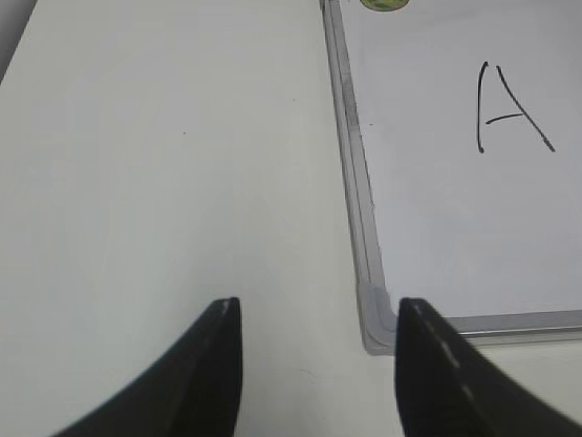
Input: Under 44 cm from the camera, the spot at pixel 502,360?
Output: Yes.
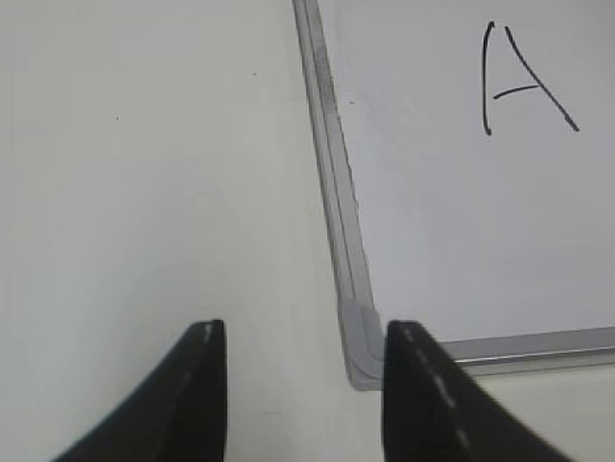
Input: Under 30 cm from the camera, the spot at pixel 375,28?
Output: No.
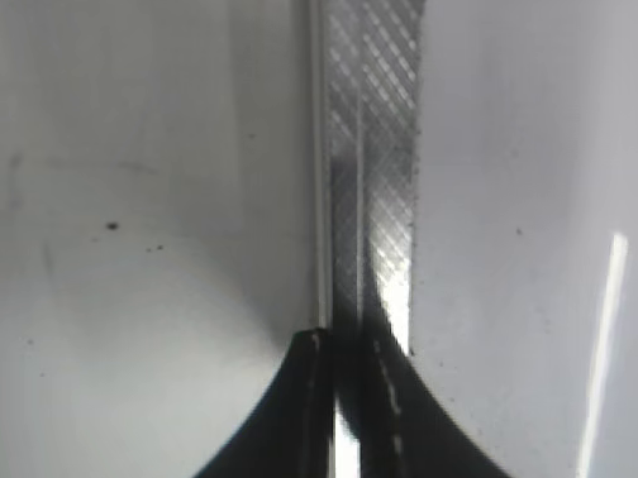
Input: Under 6.1 cm from the camera, the spot at pixel 625,1?
Output: No.
